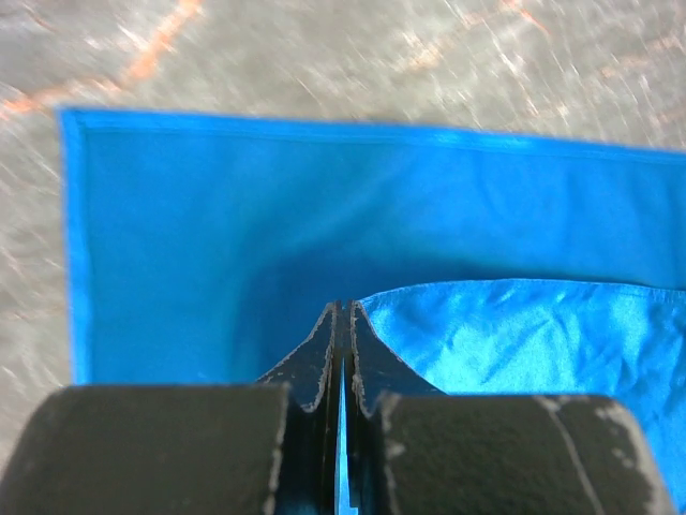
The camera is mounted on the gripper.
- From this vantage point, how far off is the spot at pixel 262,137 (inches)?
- about 7.6 inches
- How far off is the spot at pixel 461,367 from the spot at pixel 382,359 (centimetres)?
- about 14.4 centimetres
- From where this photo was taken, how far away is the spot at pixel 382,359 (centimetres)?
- about 9.2 centimetres
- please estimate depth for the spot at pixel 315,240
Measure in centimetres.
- about 20.2 centimetres
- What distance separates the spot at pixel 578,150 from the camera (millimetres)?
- about 227 millimetres
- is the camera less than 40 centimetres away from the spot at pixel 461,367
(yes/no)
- yes
